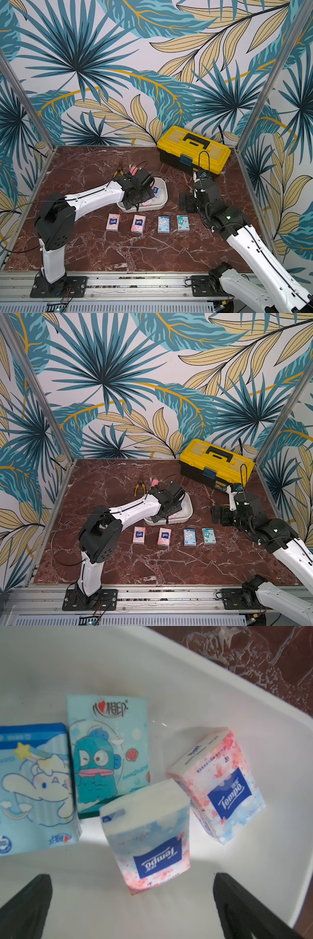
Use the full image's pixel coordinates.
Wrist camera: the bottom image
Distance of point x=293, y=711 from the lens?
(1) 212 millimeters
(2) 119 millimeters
2

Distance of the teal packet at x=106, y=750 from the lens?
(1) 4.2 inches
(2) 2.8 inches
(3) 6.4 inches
1

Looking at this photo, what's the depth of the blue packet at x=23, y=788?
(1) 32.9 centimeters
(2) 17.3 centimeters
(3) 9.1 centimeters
3

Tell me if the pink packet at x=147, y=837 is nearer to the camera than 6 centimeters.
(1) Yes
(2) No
2

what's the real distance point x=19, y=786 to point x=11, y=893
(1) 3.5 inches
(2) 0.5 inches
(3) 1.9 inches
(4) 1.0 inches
1

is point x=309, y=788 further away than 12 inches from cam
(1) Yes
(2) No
2

